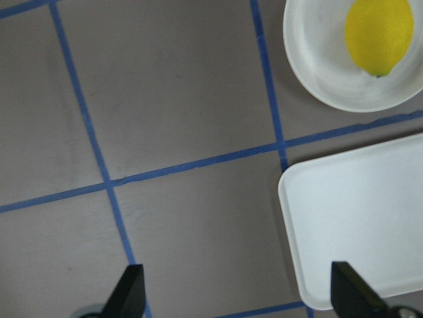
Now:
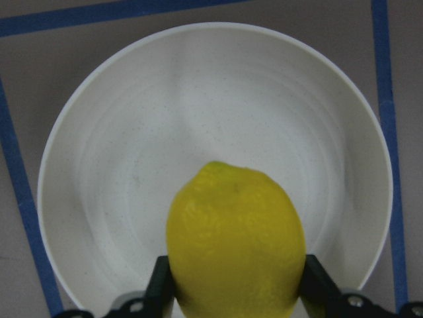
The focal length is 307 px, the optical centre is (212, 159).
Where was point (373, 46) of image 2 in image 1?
out of view
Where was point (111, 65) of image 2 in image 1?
out of view
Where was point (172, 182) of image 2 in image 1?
[338, 18]
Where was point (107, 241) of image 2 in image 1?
[304, 53]
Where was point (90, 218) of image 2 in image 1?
[297, 40]
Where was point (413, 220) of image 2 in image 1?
out of view
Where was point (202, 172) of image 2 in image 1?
out of view
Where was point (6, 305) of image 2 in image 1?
[247, 98]
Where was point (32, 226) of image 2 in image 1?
[263, 51]
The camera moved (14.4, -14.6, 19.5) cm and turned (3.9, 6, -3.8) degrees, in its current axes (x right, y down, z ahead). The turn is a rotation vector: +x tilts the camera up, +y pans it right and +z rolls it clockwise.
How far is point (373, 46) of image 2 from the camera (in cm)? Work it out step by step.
In image 1: out of view, so can't triangulate
Estimated depth ≈ 18.8 cm
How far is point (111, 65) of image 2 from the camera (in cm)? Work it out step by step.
In image 1: out of view, so can't triangulate
Estimated depth ≈ 15.5 cm
